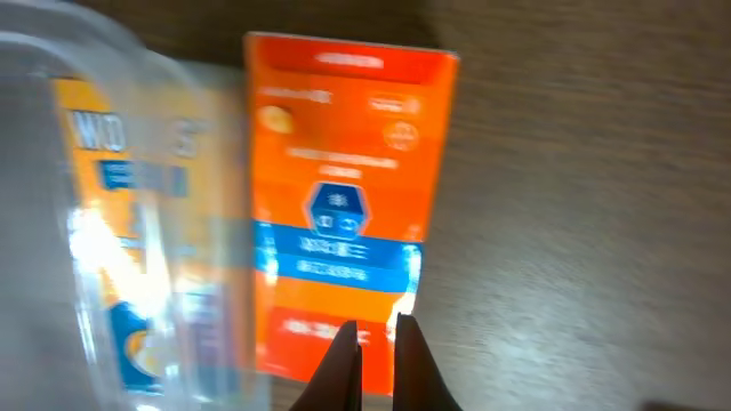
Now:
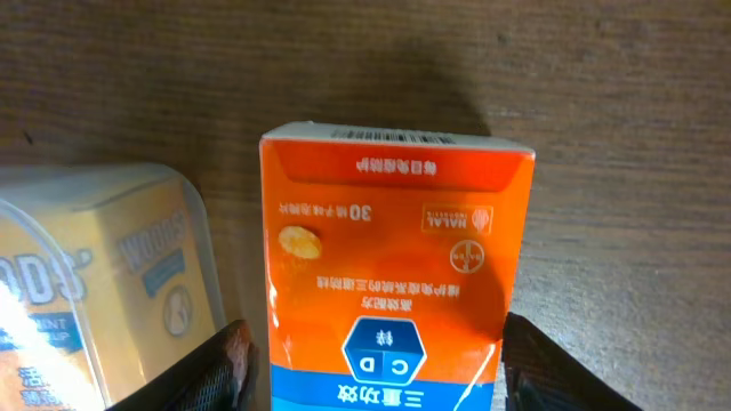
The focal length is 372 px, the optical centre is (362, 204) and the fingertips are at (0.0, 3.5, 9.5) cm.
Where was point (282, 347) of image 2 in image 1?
[262, 204]
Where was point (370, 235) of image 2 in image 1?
[330, 115]
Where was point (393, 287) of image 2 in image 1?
[346, 158]
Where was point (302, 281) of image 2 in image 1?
[277, 151]
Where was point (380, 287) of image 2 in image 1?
[336, 158]
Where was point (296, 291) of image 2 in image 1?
[273, 159]
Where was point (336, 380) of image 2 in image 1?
[300, 233]
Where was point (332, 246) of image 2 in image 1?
[301, 123]
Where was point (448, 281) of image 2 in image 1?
[388, 156]
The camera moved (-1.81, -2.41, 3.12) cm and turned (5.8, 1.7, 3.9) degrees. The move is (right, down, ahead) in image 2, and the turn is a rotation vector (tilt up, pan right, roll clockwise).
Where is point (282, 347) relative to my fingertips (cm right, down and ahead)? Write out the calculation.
In image 1: (262, 204)
Lens distortion: small
With the camera's turn undone = (262, 204) rotated by (-5.8, -1.7, -3.9) degrees = (251, 249)
Disparity in y = 249 - 347 = -98 px
Pixels from centre = 249 - 204 = 45 px
Depth = (focal length * move down - pixels from centre * move ahead) / disparity = (372 * (-2.41) - 45 * 3.12) / (-98) = (-896.52 - 140.4) / (-98) = -1036.92 / (-98) = 10.6 cm
Right of the camera = (x - centre x) * depth / focal length = (282 - 362) * 10.6 / 372 = -2.3 cm
Down from the camera = (y - centre y) * depth / focal length = (347 - 204) * 10.6 / 372 = 4.1 cm
From the fingertips = (right, down, depth) - fingertips = (-2.3, 4.1, 10.6) - (0.0, 3.5, 9.5) = (-2.3, 0.6, 1.1) cm
Between the fingers? maybe
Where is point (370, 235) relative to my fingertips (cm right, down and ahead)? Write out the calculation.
In image 1: (330, 115)
Lens distortion: small
With the camera's turn undone = (330, 115) rotated by (-5.8, -1.7, -3.9) degrees = (315, 156)
Disparity in y = 156 - 235 = -79 px
Pixels from centre = 156 - 204 = -48 px
Depth = (focal length * move down - pixels from centre * move ahead) / disparity = (372 * (-2.41) - (-48) * 3.12) / (-79) = (-896.52 - (-149.76)) / (-79) = -746.76 / (-79) = 9.5 cm
Right of the camera = (x - centre x) * depth / focal length = (370 - 362) * 9.5 / 372 = 0.2 cm
Down from the camera = (y - centre y) * depth / focal length = (235 - 204) * 9.5 / 372 = 0.8 cm
From the fingertips = (right, down, depth) - fingertips = (0.2, 0.8, 9.5) - (0.0, 3.5, 9.5) = (0.2, -2.7, 0.0) cm
Between the fingers? no
